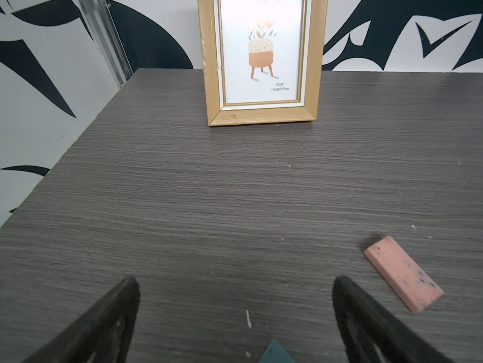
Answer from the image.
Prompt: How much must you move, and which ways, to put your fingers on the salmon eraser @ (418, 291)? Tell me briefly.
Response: It's 0.131 m to the right, 0.044 m down and 0.029 m forward.

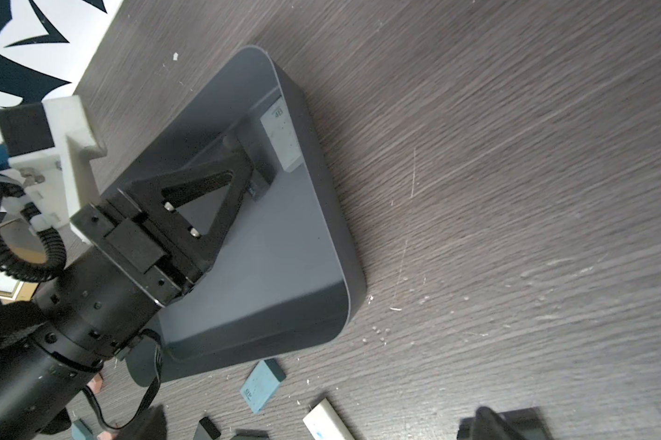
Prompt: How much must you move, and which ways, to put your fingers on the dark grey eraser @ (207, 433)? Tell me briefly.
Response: It's 0.119 m to the left, 0.213 m down and 0.138 m forward.

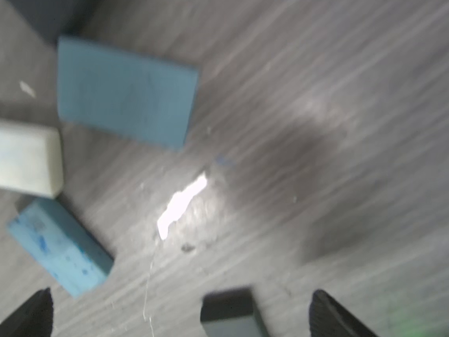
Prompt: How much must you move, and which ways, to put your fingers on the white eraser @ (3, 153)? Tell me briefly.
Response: It's 0.072 m to the left, 0.041 m up and 0.029 m forward.

